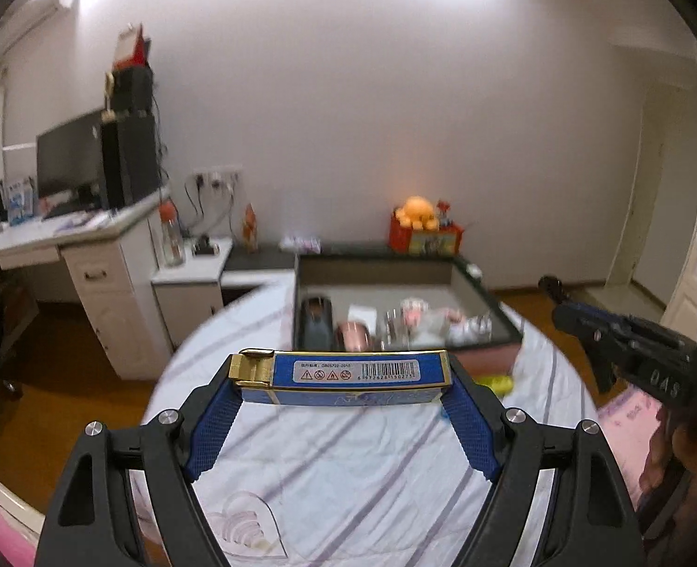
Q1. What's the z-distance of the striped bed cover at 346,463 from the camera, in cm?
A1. 22.2cm.

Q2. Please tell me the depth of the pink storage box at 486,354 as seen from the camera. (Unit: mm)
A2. 305mm.

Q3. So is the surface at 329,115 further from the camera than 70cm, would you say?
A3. Yep.

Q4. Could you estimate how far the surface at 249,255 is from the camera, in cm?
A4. 125.3cm.

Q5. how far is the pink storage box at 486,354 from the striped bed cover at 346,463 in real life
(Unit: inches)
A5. 7.8in.

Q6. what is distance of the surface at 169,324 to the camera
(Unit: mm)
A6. 1068mm.

